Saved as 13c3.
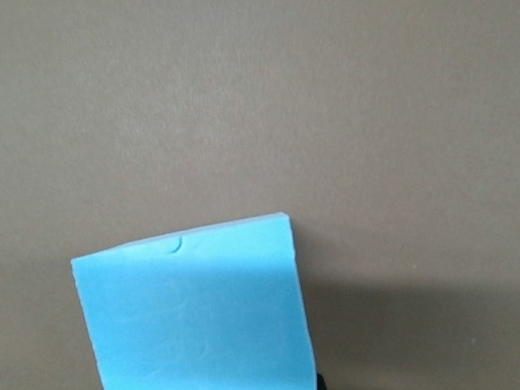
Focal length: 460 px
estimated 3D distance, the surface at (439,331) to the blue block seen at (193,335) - 10.4cm
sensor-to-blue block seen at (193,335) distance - 12.3cm
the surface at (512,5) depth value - 17.8cm
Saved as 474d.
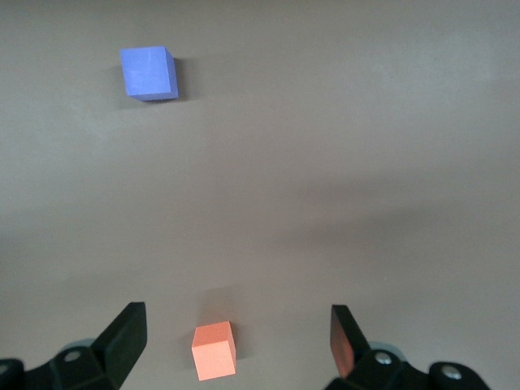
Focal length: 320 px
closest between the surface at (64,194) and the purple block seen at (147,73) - The purple block seen at (147,73)
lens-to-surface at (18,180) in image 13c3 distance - 18.2cm
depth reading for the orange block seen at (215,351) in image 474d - 50.8cm
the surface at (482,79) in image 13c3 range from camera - 17.8cm
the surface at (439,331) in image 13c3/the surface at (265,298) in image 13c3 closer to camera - The surface at (265,298) in image 13c3
